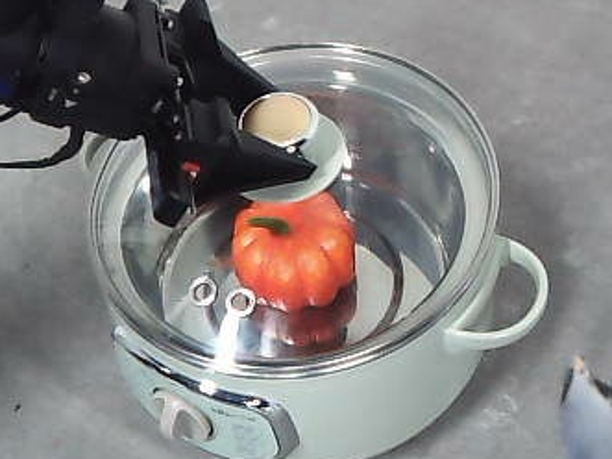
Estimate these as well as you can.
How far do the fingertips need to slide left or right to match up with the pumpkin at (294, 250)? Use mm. Close to 14 millimetres to the right.
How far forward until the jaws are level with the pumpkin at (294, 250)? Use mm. I'd say 347 millimetres.
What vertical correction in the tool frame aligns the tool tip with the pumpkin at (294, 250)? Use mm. Move the gripper 121 millimetres down.
